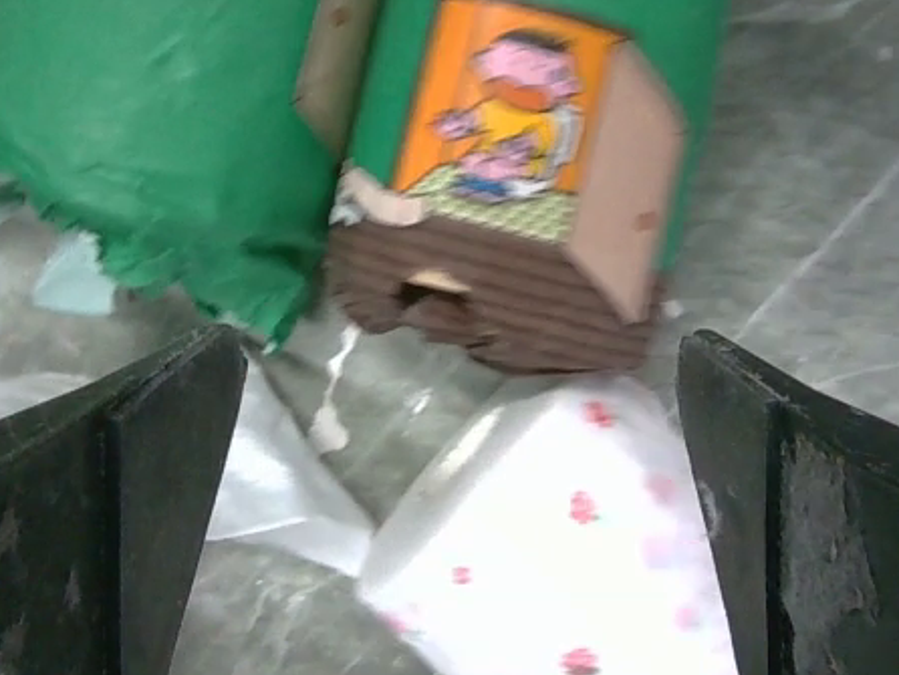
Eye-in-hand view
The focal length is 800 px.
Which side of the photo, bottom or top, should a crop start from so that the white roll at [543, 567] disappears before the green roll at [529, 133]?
Bottom.
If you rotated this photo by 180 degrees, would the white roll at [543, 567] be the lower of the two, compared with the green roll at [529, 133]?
No.
